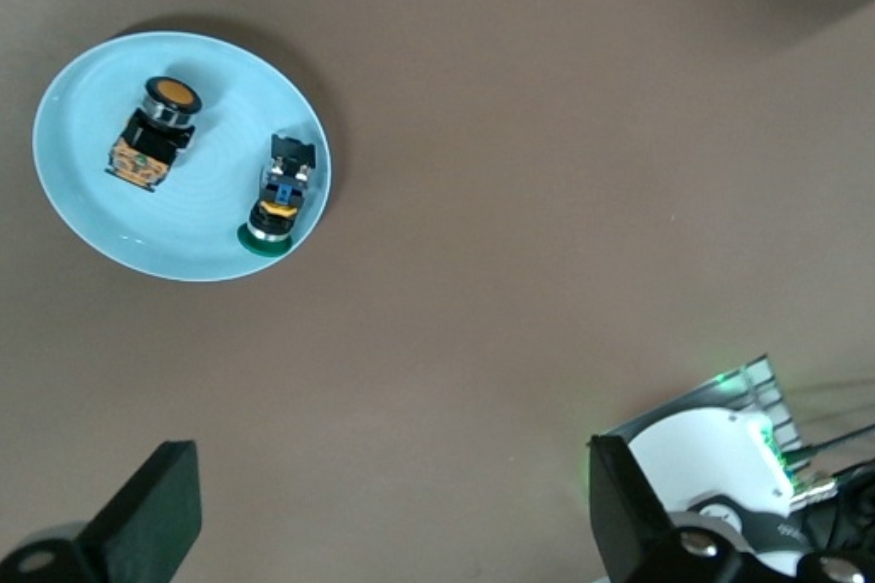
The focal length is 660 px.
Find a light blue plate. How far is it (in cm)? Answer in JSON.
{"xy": [174, 230], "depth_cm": 47.7}
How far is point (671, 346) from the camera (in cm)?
61.0
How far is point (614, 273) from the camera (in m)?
0.554
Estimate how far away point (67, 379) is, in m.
0.536
